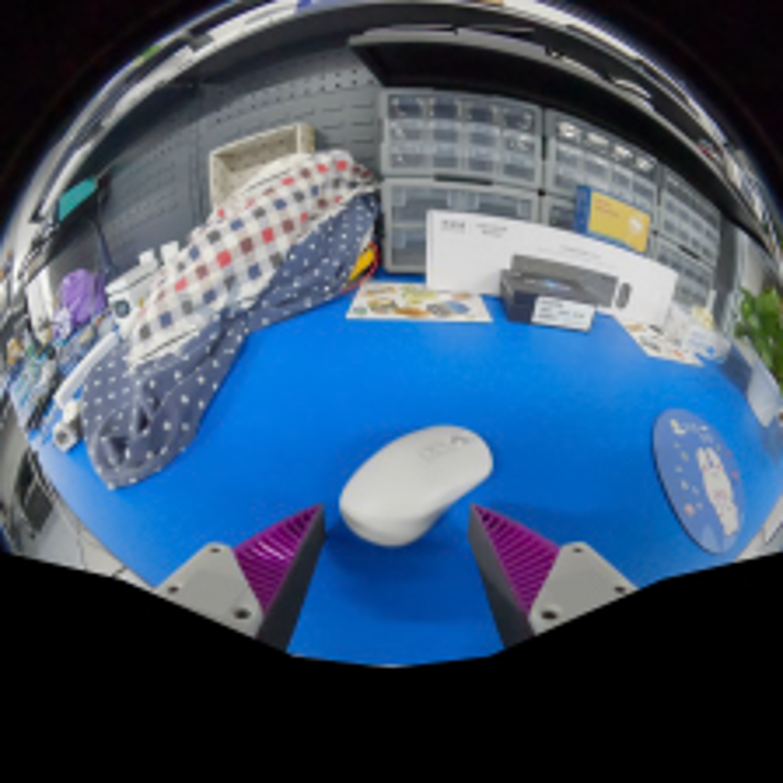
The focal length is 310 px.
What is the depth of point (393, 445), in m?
0.216
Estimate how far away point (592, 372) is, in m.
0.327
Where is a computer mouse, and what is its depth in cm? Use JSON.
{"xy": [407, 484], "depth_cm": 19.0}
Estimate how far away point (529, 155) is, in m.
0.365
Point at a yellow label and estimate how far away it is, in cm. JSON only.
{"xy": [613, 218], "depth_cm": 34.7}
